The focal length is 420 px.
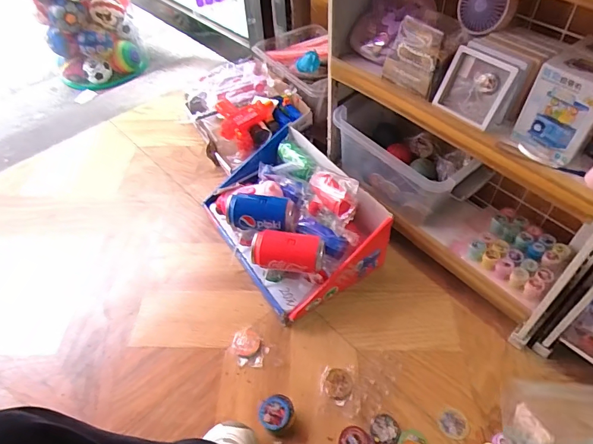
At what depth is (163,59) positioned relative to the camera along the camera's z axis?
138.0 cm

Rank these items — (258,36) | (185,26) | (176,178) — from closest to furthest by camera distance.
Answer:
(176,178) → (258,36) → (185,26)

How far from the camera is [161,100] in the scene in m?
1.16

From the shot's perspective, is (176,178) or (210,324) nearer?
(210,324)

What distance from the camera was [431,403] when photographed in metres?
0.67

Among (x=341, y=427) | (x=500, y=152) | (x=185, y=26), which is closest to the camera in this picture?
(x=500, y=152)

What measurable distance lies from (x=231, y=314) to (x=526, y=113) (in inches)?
22.44

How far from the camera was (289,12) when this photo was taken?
3.661 ft

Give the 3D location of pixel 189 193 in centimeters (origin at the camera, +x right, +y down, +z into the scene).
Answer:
(-23.8, -6.4, 93.2)

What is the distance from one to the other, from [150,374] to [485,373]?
558 millimetres

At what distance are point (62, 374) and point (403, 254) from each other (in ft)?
2.18

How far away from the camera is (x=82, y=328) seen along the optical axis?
755mm

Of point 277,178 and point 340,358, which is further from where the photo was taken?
point 277,178

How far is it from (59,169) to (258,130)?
1.452ft

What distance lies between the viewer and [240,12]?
1049 mm

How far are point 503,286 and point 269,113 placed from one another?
59.0 centimetres

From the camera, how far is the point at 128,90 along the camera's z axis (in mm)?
1187

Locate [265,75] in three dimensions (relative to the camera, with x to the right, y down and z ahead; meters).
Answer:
(-0.073, -0.348, 1.001)

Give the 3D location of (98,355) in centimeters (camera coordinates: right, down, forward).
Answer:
(-34.8, 23.5, 74.2)

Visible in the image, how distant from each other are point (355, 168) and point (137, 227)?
482 millimetres

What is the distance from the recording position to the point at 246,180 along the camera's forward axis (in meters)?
0.89

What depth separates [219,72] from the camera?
1048 mm
